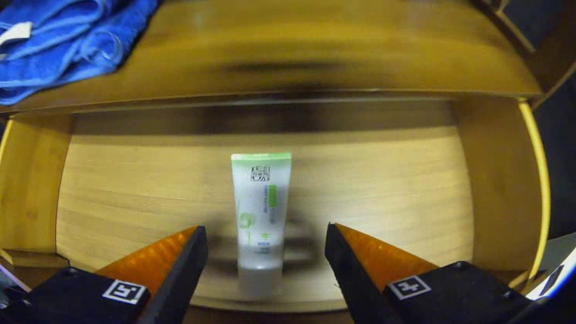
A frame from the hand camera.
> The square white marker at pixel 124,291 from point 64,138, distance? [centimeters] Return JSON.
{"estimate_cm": 29.3}
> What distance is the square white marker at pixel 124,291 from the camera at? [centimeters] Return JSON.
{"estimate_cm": 6.1}
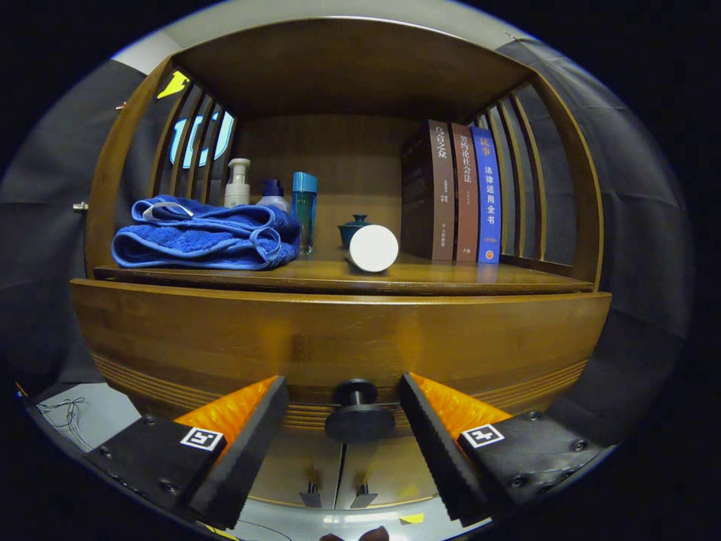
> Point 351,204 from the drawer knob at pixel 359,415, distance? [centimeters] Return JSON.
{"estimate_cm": 44.2}
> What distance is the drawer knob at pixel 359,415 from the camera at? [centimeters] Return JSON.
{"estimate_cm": 10.6}
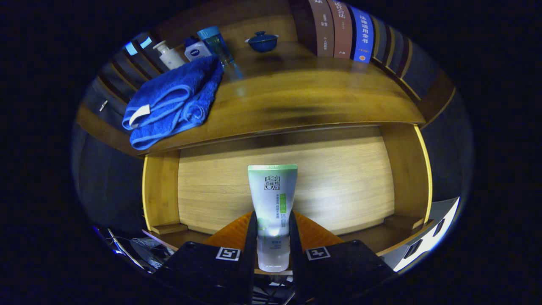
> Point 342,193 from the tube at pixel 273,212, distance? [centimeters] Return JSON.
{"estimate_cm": 16.0}
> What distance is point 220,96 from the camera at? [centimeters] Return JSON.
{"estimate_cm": 18.4}
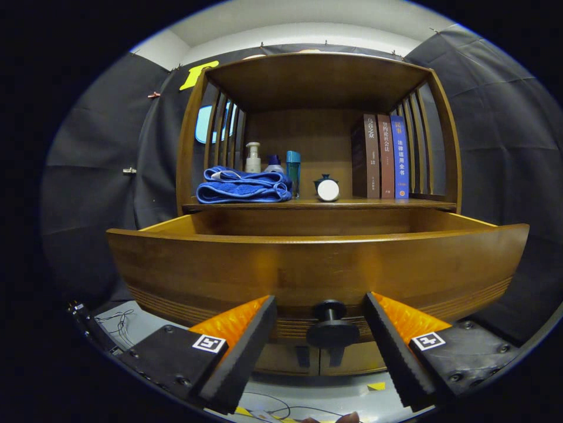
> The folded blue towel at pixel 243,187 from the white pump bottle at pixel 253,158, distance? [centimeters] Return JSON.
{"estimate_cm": 21.9}
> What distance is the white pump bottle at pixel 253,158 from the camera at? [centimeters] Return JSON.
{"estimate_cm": 52.1}
